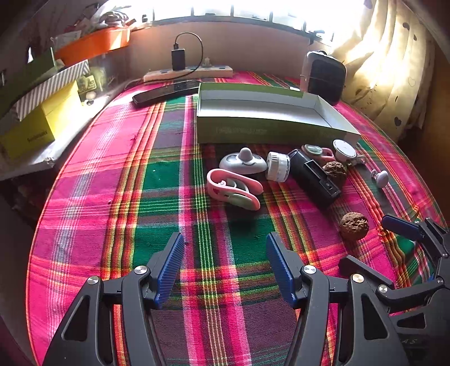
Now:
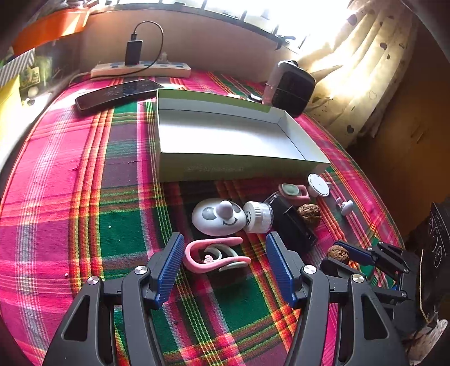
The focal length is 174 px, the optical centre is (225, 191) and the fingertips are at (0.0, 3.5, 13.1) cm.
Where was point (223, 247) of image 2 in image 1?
[239, 181]
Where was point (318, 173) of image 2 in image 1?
[346, 141]
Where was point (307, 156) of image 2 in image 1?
[335, 127]
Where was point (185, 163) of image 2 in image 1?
[217, 125]
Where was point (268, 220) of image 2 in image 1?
[284, 166]
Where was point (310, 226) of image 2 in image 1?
[332, 180]
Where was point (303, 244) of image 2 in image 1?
[324, 194]
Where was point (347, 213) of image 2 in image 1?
[383, 185]
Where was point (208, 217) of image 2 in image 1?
[230, 160]
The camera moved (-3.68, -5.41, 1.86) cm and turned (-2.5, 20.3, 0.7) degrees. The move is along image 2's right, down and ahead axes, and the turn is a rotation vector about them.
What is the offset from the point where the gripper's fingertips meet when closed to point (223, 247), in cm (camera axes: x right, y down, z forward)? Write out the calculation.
In image 1: (239, 181)
Lens distortion: small
Without the rotation = (239, 181) rotated by (2.5, -20.3, -0.7) degrees = (176, 173)
Parallax in y = 173 − 247 = -74 px
Pixels from centre = 173 − 191 = -18 px
Depth = (focal length × move down − pixels from centre × move ahead) / parallax = (174 × (-5.41) − (-18) × 1.86) / (-74) = (-941.34 − (-33.48)) / (-74) = -907.86 / (-74) = 12.3 cm
Right of the camera = (x − centre x) × depth / focal length = (223 − 225) × 12.3 / 174 = -0.1 cm
Down from the camera = (y − centre y) × depth / focal length = (247 − 191) × 12.3 / 174 = 4.0 cm
Offset = (right, down, depth) − fingertips = (-0.1, 4.0, 12.3) − (0.0, 3.5, 13.1) = (-0.1, 0.5, -0.8) cm
Is that point where the fingertips would close? yes
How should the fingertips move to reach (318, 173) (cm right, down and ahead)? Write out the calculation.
In image 1: (346, 141)
Lens distortion: too large to triangulate
Estimated depth ≈ 23.9 cm
Right of the camera ≈ 14.3 cm
Down from the camera ≈ -2.8 cm
Offset = (right, down, depth) − fingertips = (14.3, -2.8, 23.9) − (0.0, 3.5, 13.1) = (14.3, -6.3, 10.8) cm
Is that point where the fingertips would close? no
